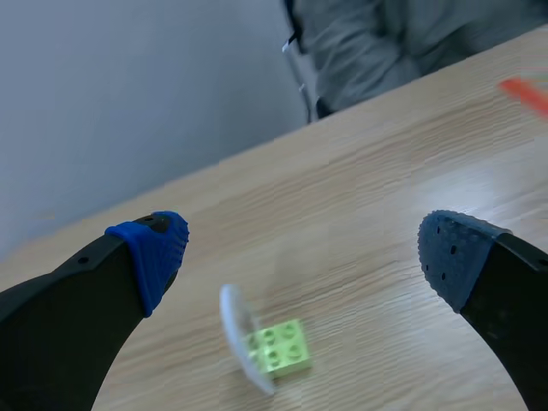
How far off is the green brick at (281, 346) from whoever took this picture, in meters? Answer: Looks like 0.252 meters.
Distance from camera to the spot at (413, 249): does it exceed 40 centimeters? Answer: nope
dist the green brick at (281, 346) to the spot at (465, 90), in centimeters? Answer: Somewhere around 34.8 centimeters.
